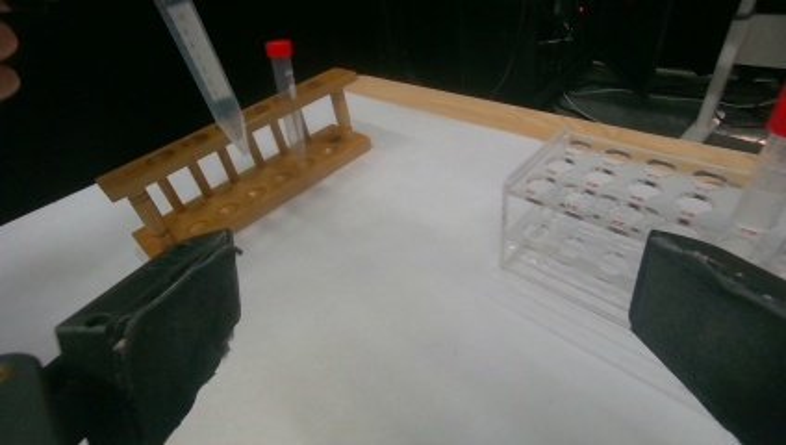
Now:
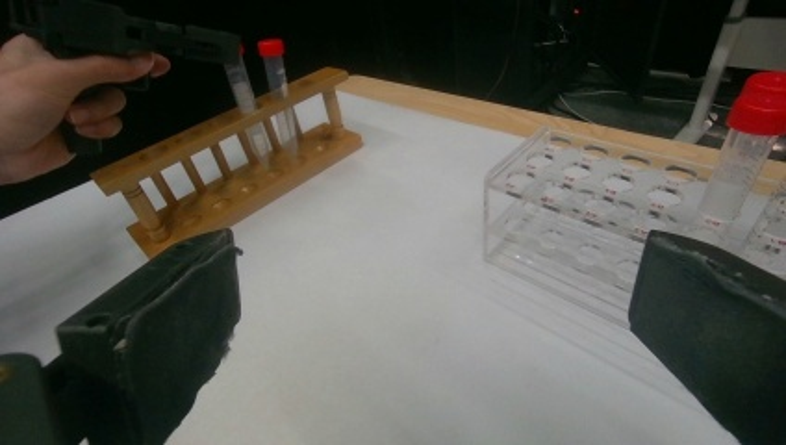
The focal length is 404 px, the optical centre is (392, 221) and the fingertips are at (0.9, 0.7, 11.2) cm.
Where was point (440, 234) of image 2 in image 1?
[454, 240]
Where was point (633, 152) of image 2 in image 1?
[657, 157]
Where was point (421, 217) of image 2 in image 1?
[434, 223]
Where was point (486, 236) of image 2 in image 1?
[503, 243]
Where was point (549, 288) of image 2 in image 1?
[569, 297]
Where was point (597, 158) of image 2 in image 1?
[620, 162]
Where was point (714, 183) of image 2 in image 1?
[751, 190]
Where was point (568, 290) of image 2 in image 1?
[589, 299]
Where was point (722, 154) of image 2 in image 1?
[759, 160]
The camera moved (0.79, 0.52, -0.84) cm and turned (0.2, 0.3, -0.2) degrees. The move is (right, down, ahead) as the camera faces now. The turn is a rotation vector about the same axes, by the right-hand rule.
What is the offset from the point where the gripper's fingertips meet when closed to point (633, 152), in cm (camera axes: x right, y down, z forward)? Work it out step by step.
Same point in image 1: (657, 157)
Lens distortion: small
With the camera's turn undone = (657, 157) rotated by (-0.2, -0.3, 0.2) degrees = (654, 160)
Shift in x = 654 - 633 = 21 px
Pixels from centre = 654 - 392 = 262 px
Depth = (focal length * move right - pixels from centre * move ahead) / shift = (404 * 0.79 - 262 * (-0.84)) / 21 = (319.16 - (-220.08)) / 21 = 539.24 / 21 = 25.7 cm
Right of the camera = (x - centre x) * depth / focal length = (633 - 392) * 25.7 / 404 = 15.3 cm
Down from the camera = (y - centre y) * depth / focal length = (152 - 221) * 25.7 / 404 = -4.4 cm
Offset = (right, down, depth) - fingertips = (15.3, -4.4, 25.7) - (0.9, 0.7, 11.2) = (14.4, -5.1, 14.5) cm
If I closed now, would that point be between the fingertips? no
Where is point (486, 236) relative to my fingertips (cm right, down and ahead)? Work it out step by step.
Same point in image 1: (503, 243)
Lens distortion: small
With the camera's turn undone = (503, 243) rotated by (-0.2, -0.3, 0.2) degrees = (501, 245)
Shift in x = 501 - 486 = 15 px
Pixels from centre = 501 - 392 = 109 px
Depth = (focal length * move right - pixels from centre * move ahead) / shift = (404 * 0.79 - 109 * (-0.84)) / 15 = (319.16 - (-91.56)) / 15 = 410.72 / 15 = 27.4 cm
Right of the camera = (x - centre x) * depth / focal length = (486 - 392) * 27.4 / 404 = 6.4 cm
Down from the camera = (y - centre y) * depth / focal length = (236 - 221) * 27.4 / 404 = 1.0 cm
Offset = (right, down, depth) - fingertips = (6.4, 1.0, 27.4) - (0.9, 0.7, 11.2) = (5.5, 0.3, 16.2) cm
If I closed now, would that point be between the fingertips? no
